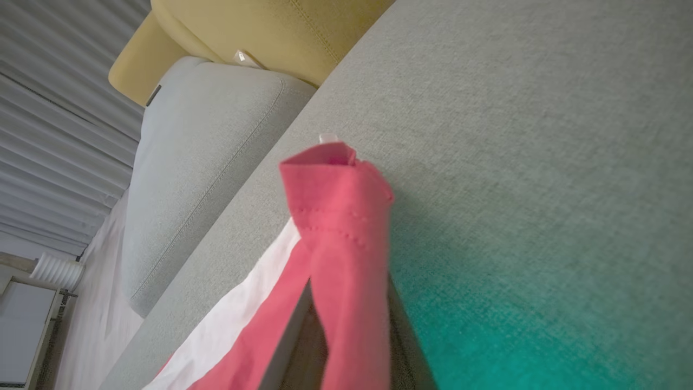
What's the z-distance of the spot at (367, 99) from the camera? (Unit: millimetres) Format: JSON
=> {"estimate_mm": 207}
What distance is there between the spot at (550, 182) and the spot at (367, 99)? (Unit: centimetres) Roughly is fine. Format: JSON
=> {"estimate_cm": 14}
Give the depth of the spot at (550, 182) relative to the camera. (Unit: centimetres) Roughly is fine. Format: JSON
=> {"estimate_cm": 10}
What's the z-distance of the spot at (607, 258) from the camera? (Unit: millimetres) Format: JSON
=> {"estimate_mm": 84}
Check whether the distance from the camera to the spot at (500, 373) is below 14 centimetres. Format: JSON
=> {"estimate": true}
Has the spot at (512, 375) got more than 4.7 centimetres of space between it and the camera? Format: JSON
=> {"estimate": true}
